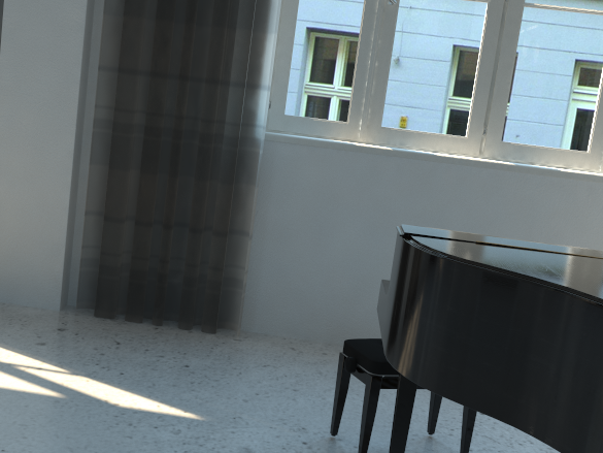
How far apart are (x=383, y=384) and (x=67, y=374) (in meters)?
1.21

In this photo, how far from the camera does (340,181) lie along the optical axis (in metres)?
4.12

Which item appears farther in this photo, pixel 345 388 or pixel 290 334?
pixel 290 334

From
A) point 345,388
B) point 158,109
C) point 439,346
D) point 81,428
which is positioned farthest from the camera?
point 158,109

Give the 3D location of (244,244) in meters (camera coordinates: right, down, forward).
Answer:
(-0.26, 0.08, 4.16)

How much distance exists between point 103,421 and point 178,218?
1.42 meters

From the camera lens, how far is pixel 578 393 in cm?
170

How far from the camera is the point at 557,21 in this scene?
13.4ft

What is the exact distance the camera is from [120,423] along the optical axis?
2911mm

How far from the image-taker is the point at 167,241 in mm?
4053

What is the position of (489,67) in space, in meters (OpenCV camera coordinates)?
(0.82, -0.70, 4.12)

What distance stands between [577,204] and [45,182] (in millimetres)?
2352

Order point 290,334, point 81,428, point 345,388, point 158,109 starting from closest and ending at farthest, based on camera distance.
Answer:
point 81,428 < point 345,388 < point 158,109 < point 290,334

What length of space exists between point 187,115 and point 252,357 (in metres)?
1.12

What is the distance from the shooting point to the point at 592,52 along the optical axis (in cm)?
410

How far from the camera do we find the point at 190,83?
13.3 ft

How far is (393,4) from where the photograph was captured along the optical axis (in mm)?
4100

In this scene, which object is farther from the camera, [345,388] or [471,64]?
[471,64]

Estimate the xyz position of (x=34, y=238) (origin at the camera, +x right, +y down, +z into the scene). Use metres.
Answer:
(-1.22, 0.06, 4.09)

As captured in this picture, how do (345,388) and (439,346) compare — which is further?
(345,388)

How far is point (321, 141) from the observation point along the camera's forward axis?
409 cm

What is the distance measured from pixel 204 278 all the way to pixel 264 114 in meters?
0.80

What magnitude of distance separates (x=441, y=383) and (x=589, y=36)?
102 inches
